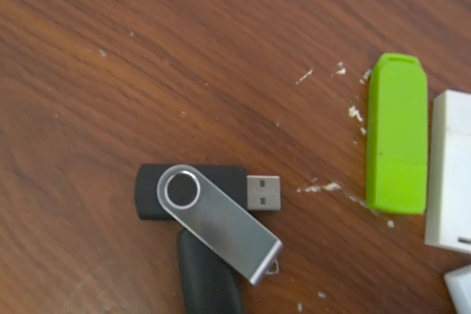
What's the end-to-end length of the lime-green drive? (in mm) 60
